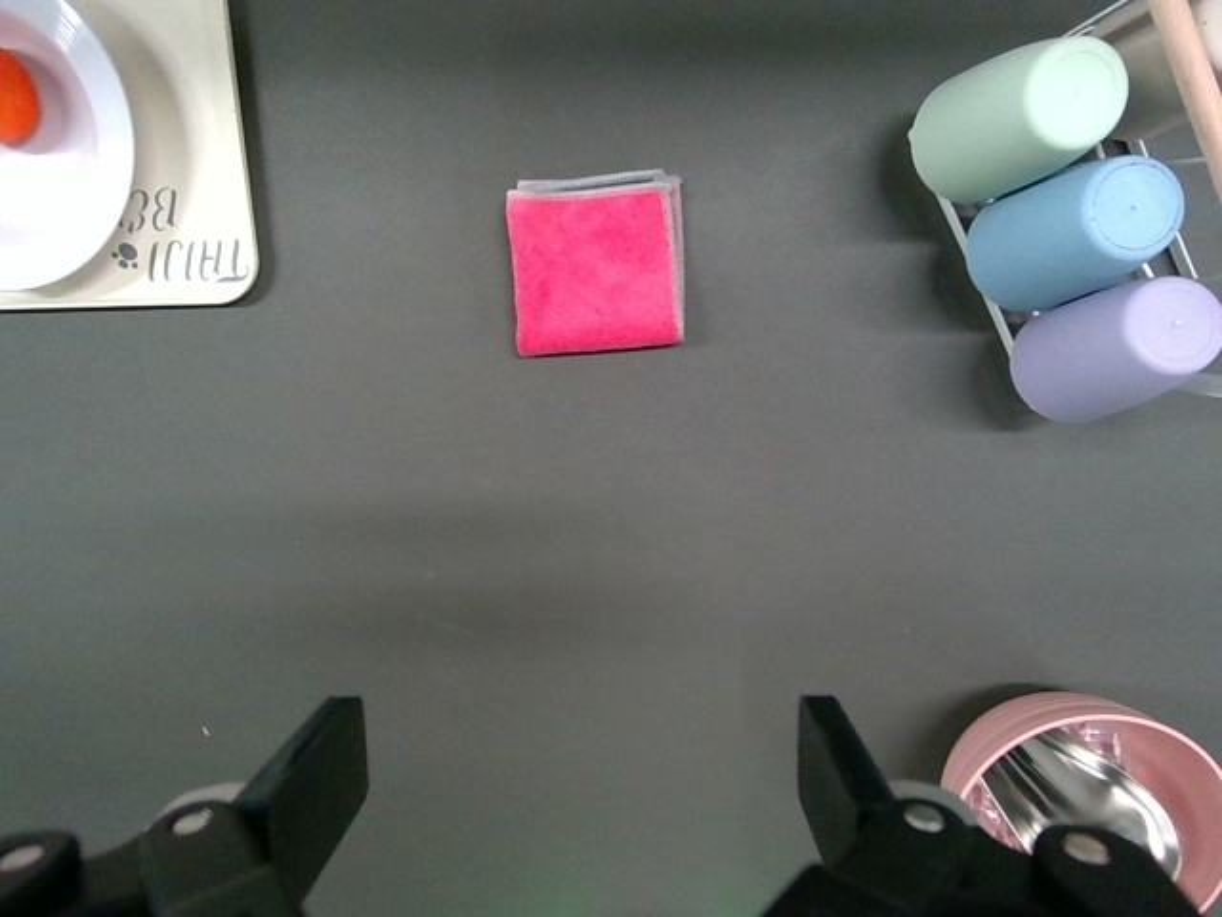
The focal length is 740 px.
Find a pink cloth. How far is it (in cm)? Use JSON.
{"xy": [596, 243], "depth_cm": 51.6}
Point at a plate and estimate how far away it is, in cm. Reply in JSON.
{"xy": [65, 182], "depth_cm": 55.0}
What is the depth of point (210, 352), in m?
0.572
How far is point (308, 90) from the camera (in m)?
0.526
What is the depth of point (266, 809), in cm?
11.4
